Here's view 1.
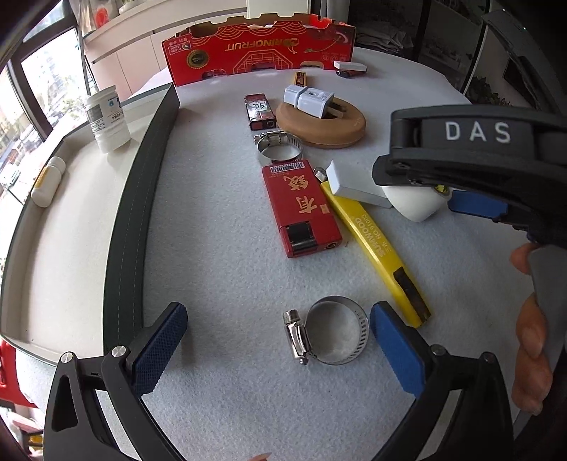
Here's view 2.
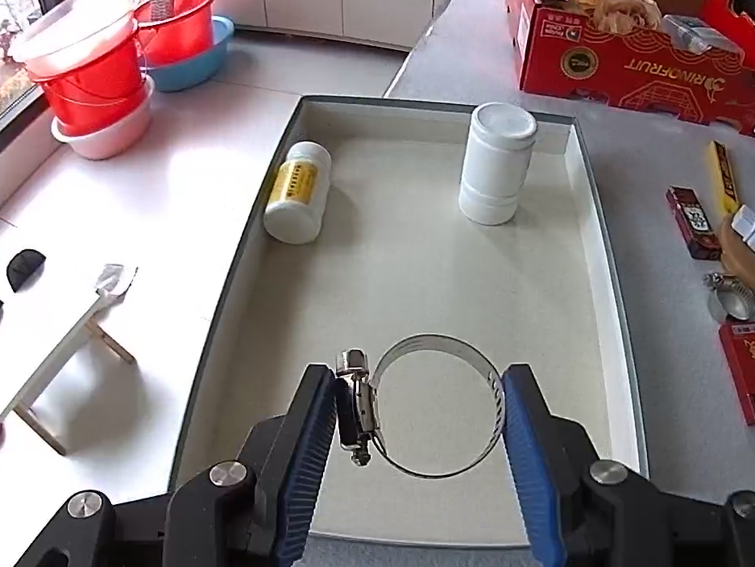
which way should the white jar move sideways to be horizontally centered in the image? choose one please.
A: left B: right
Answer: A: left
